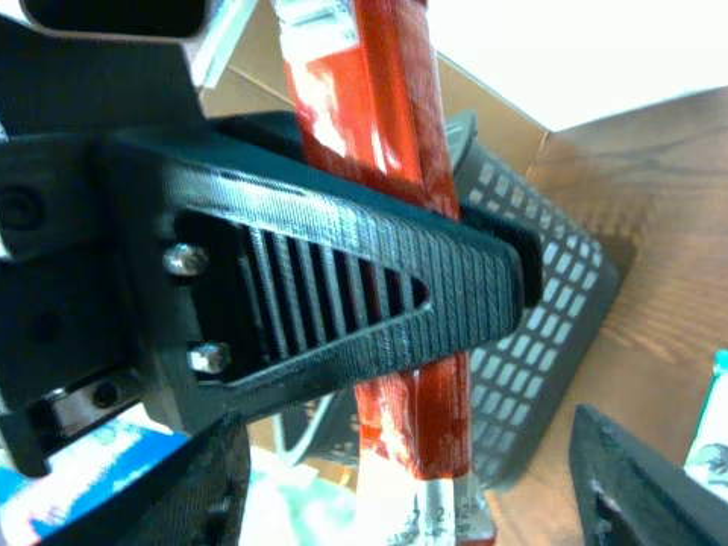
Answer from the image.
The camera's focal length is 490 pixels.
Query: how about the sachet at [414, 413], is it farther than 5 centimetres from the camera
Answer yes or no.
Result: yes
Query: In this image, which is closer: point [317, 466] or point [190, 458]? Tell me briefly.
Result: That would be point [190, 458].
Query: Is point [712, 431] farther from the camera than point [334, 279]? Answer yes or no.
Result: yes
Query: Figure out whether point [578, 112] or point [299, 384] is nearer the camera. Tell me briefly.
Result: Point [299, 384], I think.
Query: Compute the depth of point [9, 49] in camera coordinates. Measure in cm. Tell me briefly.
Result: Point [9, 49] sits about 10.2 centimetres away.
Query: Give an estimate of the distance between point [712, 431] and point [317, 466]. Measure in cm. Tell me briefly.
Result: Somewhere around 73.8 centimetres.
